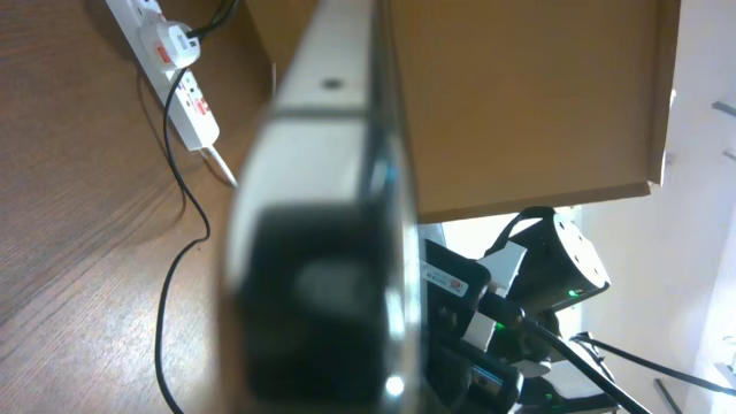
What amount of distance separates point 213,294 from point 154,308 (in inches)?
3.84

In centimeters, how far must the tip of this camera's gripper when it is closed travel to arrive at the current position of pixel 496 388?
15.6

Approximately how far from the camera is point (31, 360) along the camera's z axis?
0.272 m

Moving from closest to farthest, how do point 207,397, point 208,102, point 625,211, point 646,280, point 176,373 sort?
point 176,373, point 207,397, point 208,102, point 625,211, point 646,280

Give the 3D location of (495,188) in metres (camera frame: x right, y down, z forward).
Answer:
(0.312, -0.049, 0.923)

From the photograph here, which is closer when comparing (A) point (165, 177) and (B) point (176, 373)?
(B) point (176, 373)

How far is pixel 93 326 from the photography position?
1.056ft

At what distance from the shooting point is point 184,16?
0.546 meters

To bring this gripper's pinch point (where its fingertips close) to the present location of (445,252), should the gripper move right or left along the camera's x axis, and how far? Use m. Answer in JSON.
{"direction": "right", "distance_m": 0.039}

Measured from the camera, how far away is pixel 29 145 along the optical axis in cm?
30.1

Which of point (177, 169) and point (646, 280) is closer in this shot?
point (177, 169)

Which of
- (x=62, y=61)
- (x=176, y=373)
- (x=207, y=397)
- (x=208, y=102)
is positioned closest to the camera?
(x=62, y=61)

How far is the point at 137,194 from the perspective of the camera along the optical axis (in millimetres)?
397

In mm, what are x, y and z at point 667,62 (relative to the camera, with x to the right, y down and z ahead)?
(560, -272, 693)

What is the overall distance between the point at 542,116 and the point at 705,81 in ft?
7.980

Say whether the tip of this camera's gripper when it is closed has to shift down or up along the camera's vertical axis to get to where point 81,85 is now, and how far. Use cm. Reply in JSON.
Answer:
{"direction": "up", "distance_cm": 15.2}

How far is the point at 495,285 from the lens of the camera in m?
0.185

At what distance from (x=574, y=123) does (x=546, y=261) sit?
0.681m

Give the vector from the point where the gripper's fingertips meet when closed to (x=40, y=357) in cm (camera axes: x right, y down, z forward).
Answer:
(-24.6, 7.9, 18.3)

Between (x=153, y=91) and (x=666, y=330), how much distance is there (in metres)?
4.085

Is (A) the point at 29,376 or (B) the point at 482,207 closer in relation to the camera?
(A) the point at 29,376

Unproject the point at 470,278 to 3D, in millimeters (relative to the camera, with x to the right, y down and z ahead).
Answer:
(49, 34, 178)

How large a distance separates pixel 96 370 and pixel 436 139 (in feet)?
2.432

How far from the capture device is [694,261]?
286.8 centimetres

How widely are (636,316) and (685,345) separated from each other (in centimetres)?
53.0

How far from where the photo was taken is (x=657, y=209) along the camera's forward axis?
274.2 cm

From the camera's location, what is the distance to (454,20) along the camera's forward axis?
0.726 metres
